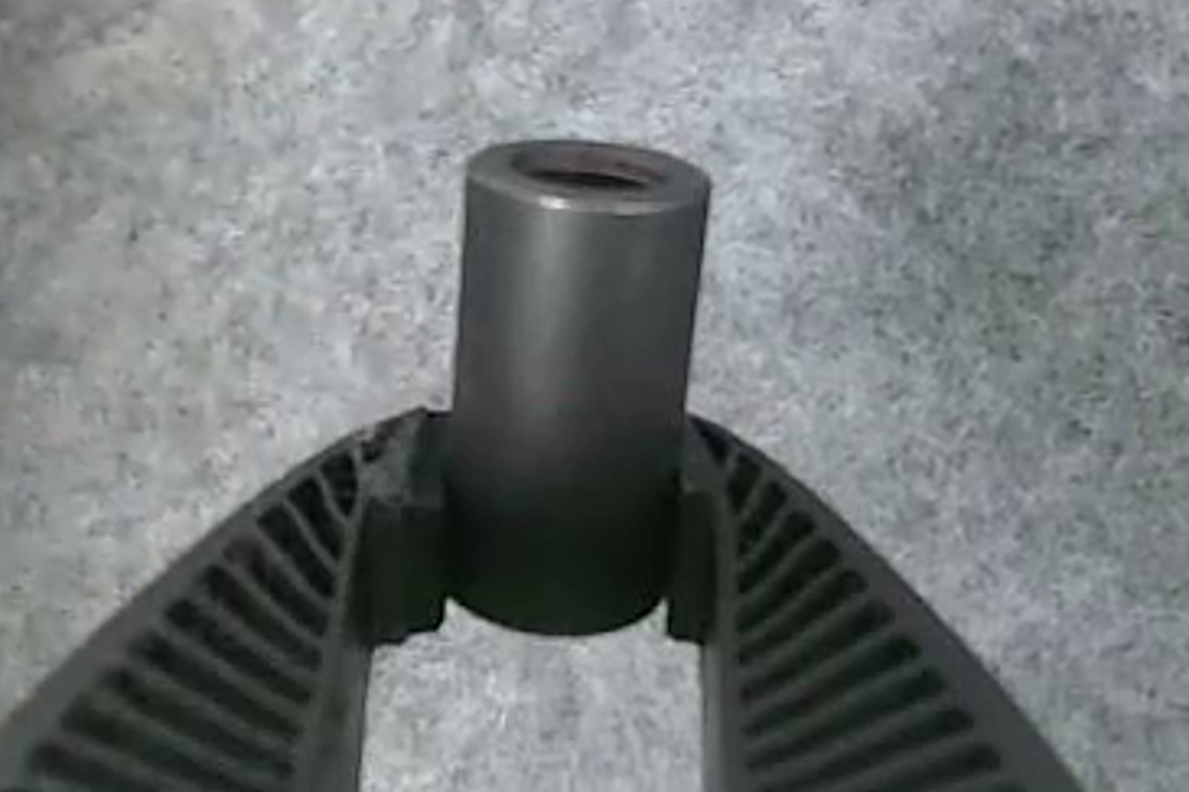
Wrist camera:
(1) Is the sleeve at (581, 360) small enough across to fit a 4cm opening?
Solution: Yes
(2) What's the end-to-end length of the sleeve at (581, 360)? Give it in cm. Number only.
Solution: 4.2
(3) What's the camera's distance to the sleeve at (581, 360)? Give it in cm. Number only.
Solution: 11.7
